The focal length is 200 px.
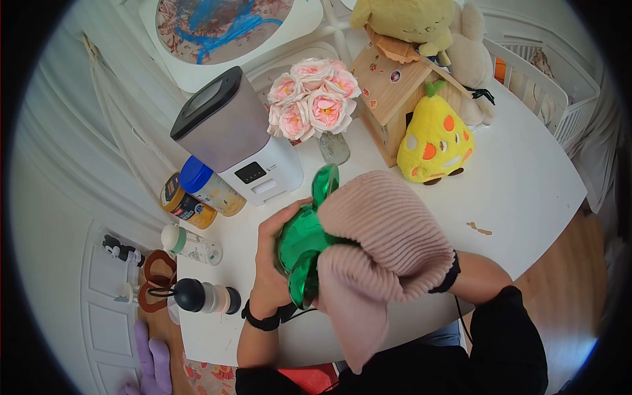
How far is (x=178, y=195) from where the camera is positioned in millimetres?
461

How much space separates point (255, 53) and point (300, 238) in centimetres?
49.6

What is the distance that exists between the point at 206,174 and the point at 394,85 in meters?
0.461

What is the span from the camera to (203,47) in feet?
1.221

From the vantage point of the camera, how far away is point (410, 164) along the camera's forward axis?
375 mm

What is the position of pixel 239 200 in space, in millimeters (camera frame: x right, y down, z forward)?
(-237, 22, 555)

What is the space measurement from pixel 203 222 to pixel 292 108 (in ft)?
1.539

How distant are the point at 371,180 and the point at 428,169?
0.289 metres

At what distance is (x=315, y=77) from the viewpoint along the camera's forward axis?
313 mm

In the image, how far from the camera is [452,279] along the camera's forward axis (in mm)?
188

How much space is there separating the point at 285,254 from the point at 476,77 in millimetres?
508

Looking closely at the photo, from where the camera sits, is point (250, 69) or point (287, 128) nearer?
point (287, 128)

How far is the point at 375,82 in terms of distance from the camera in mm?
372

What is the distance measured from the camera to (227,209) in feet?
1.780

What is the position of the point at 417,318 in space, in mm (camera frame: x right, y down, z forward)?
(182, 235, 297)

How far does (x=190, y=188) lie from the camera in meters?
0.437

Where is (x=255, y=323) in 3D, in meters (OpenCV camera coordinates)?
(-0.099, 0.197, 0.249)

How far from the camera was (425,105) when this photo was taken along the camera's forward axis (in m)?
0.309

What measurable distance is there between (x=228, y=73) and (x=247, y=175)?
0.798ft
